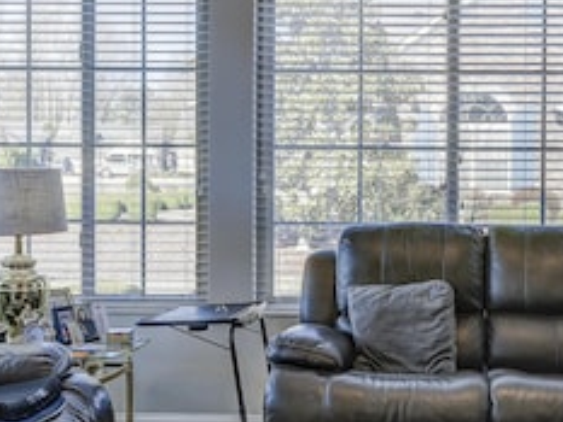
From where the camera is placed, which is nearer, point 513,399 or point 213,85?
point 513,399

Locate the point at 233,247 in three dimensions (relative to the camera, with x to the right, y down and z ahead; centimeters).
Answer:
(-22, 18, 447)

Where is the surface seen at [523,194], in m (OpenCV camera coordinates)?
(1.21, -0.08, 4.31)

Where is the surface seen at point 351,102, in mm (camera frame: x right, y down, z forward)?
(360, -540, 4426)

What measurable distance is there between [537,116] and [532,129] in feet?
0.21

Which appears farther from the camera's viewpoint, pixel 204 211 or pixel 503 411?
pixel 204 211

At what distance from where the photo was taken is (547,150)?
4.28m

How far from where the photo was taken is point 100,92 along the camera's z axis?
15.1 feet

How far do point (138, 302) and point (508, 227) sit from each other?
6.13 ft

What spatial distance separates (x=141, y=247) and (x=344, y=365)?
4.78ft

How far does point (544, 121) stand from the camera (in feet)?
14.0

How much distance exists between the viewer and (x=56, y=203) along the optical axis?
3.96m

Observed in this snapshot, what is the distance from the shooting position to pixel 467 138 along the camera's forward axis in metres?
4.35

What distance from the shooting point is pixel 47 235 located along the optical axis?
4.28 meters

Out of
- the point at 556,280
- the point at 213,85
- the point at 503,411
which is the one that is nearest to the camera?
the point at 503,411

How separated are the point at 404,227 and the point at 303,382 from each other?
96 centimetres

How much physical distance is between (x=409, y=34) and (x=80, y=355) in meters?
2.13

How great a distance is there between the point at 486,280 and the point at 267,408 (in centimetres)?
115

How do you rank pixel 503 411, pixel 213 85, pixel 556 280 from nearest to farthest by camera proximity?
pixel 503 411, pixel 556 280, pixel 213 85

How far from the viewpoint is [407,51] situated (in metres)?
4.37

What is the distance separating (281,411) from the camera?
11.1ft

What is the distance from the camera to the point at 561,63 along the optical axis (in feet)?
13.9
